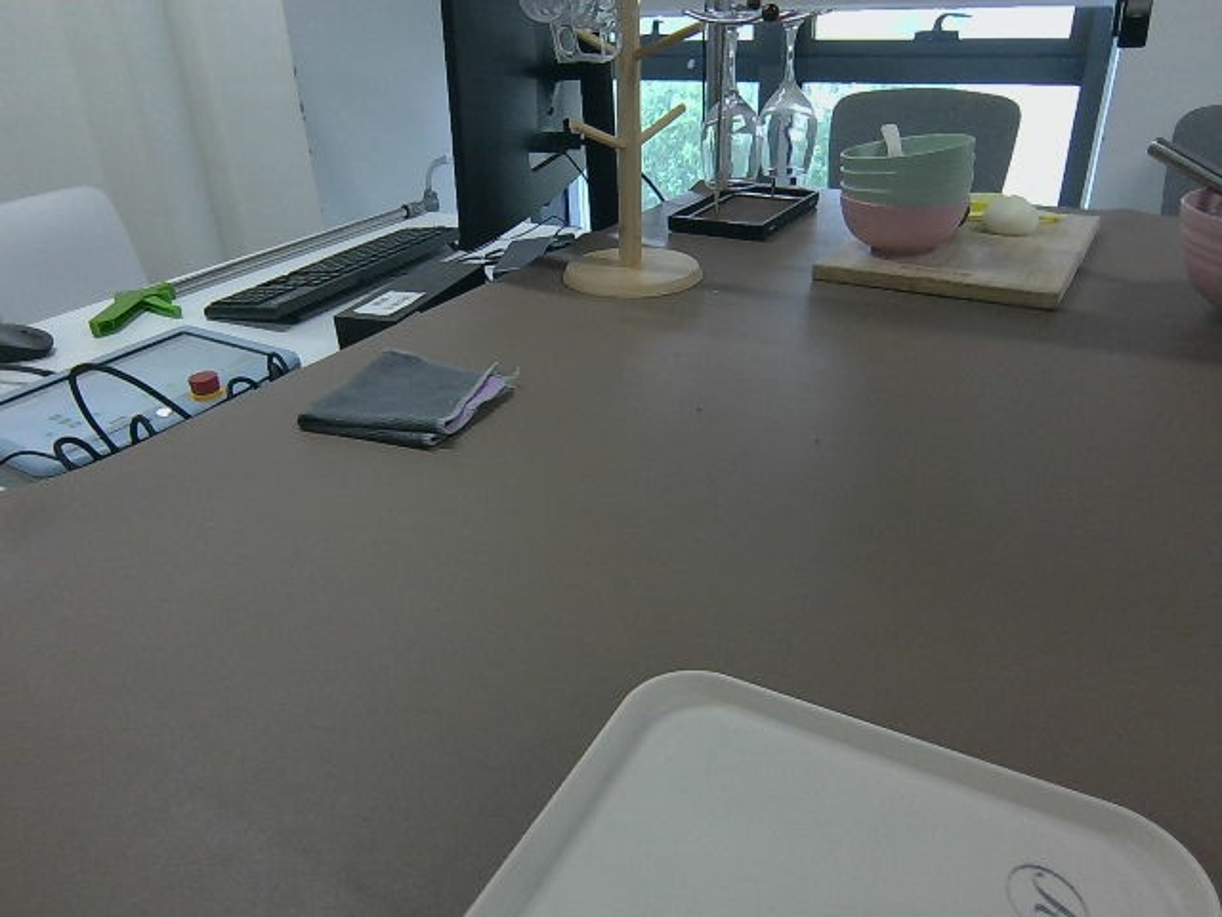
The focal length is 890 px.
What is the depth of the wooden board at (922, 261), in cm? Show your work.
Physical size: about 26.5 cm
Edge pixels: (816, 261), (1081, 261)
Size in the image = 1081 - 816 = 265 px
Depth = focal length * physical size / size in the image = 890 * 26.5 / 265 = 89.0 cm
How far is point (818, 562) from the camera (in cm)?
48.4
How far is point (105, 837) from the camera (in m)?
0.341
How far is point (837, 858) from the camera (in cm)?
32.0
